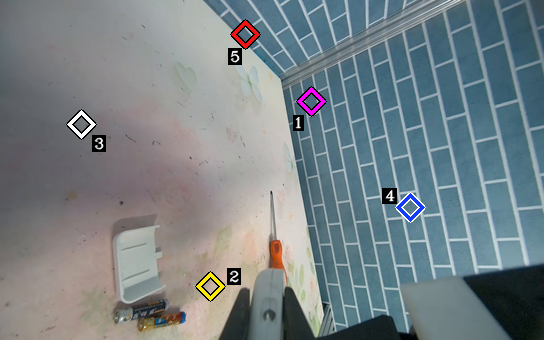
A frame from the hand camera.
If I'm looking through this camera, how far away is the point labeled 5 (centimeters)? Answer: 45.7 cm.
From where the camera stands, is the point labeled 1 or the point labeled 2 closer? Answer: The point labeled 2.
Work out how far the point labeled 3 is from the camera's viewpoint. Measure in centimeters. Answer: 15.7 cm.
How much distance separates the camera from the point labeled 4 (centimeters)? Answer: 51.8 cm.
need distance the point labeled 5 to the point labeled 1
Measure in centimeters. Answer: 28.1 cm.
